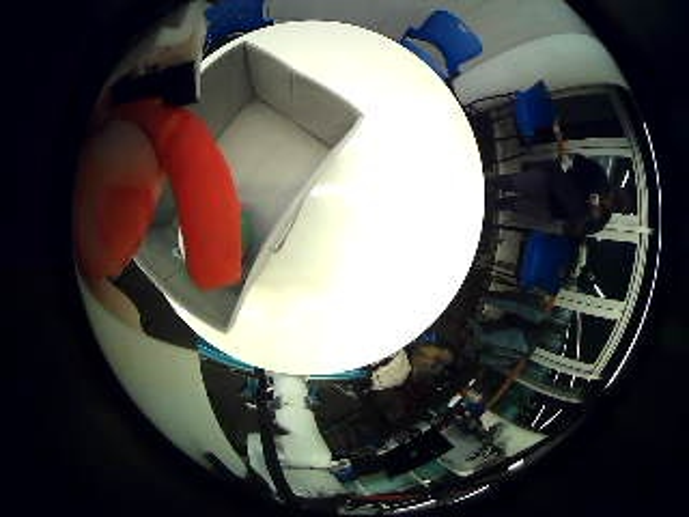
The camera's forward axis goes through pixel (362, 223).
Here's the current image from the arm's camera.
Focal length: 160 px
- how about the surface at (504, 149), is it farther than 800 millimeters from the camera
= Yes
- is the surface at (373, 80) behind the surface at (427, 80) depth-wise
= No
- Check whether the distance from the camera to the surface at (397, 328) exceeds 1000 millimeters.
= No
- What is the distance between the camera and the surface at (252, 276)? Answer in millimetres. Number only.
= 143
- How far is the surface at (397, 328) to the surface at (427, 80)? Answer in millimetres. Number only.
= 800
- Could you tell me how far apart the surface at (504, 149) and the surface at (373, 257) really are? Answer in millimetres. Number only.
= 2850
